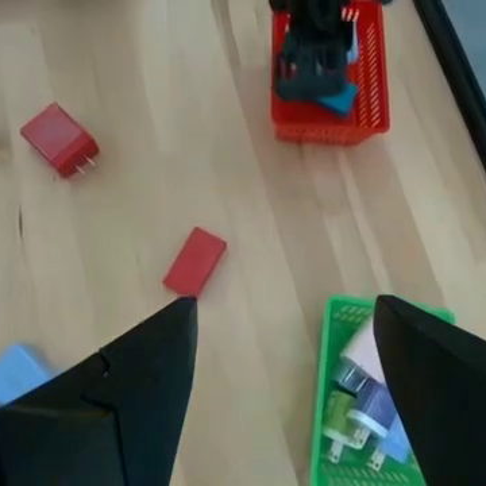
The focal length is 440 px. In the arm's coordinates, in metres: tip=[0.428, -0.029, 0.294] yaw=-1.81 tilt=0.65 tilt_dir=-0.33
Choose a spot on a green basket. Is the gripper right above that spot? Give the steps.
Green basket: at (347, 311)
Going straight down, the gripper lands at: (240, 353)
Gap right in the picture ≈ 0.090 m
Gap up in the picture ≈ 0.034 m
Picture right, in the arm's axes = (cos(yaw), sin(yaw)) = (cos(-1.81), sin(-1.81)) = (-0.237, -0.972)
Picture up, in the arm's axes = (-sin(yaw), cos(yaw)) = (0.972, -0.237)
Move = gap right × picture right + gap up × picture up = 0.090 × (-0.237, -0.972) + 0.034 × (0.972, -0.237) = (0.012, -0.096) m
Goal = tip + move = (0.428, -0.029) + (0.012, -0.096) = (0.440, -0.125) m
Length of the move = √(0.012² + (-0.096)²) = 0.097 m
Lined up (within 0.02 m)? 0.097 ≥ 0.02, so no
